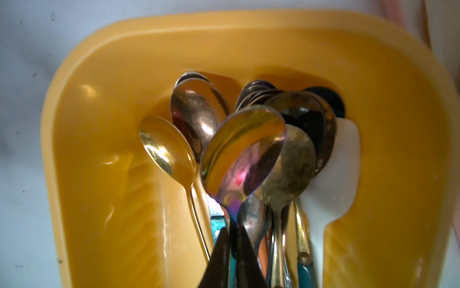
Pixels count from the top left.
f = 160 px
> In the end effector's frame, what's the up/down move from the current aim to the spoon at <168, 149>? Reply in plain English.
Move 4.2cm up.
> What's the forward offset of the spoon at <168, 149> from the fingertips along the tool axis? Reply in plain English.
2.1cm from the fingertips.
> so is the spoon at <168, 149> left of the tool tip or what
Yes
